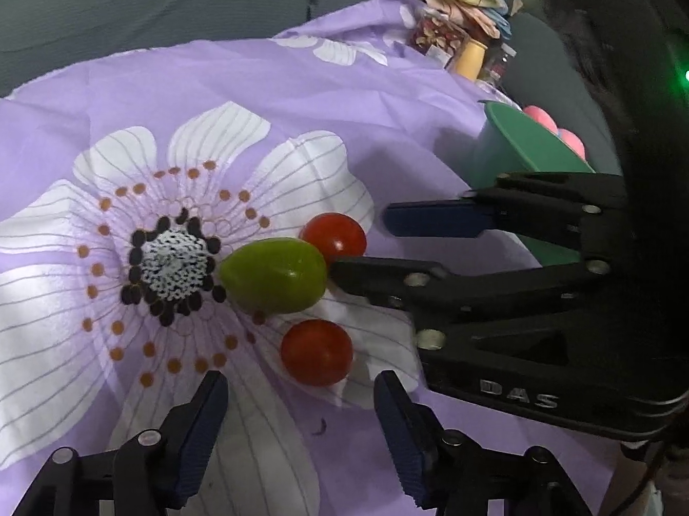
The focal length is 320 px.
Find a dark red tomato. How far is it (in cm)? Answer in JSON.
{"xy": [317, 351], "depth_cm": 12.0}
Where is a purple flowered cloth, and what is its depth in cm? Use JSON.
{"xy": [66, 229], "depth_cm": 11.1}
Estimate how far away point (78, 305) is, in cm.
11.0
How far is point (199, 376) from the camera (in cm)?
12.3
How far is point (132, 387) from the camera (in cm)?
11.2
